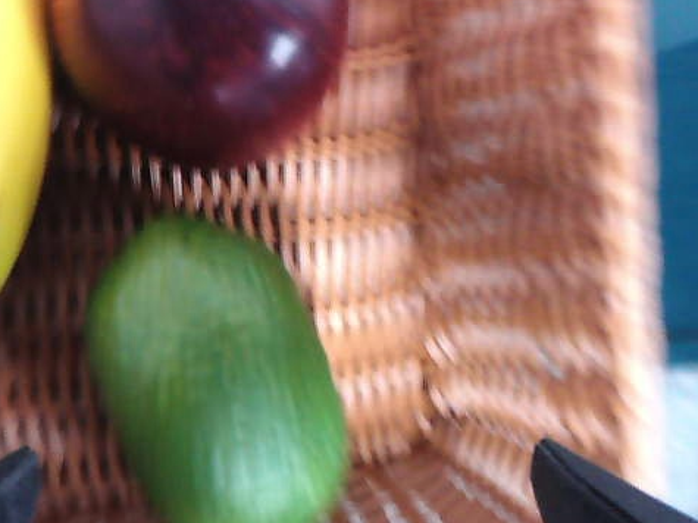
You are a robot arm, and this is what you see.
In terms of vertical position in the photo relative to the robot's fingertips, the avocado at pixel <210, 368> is further up.
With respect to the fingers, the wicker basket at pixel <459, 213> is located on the right.
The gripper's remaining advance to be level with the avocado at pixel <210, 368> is 2.2 cm.
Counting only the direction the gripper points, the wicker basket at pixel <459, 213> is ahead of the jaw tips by 7.8 cm.
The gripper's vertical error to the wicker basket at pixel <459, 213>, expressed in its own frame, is 2.9 cm up.
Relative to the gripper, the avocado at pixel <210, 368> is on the left.
